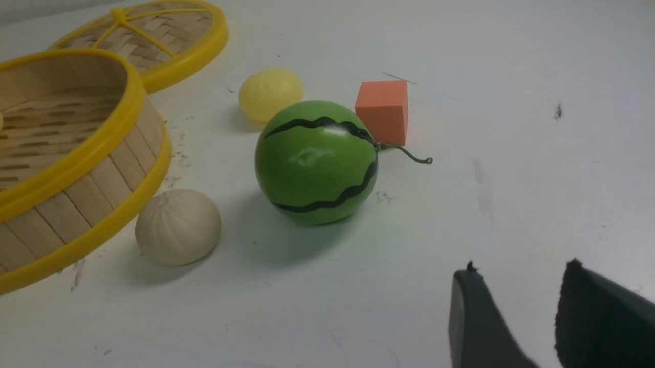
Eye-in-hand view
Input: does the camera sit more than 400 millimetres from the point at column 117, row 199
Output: No
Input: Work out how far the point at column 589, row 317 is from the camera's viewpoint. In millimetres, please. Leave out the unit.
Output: 93
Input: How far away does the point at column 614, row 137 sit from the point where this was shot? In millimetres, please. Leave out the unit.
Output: 321
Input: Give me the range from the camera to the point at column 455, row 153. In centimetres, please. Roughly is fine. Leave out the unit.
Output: 34
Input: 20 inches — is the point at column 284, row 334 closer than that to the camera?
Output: Yes
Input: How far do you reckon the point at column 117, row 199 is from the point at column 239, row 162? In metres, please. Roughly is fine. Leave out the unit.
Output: 0.09
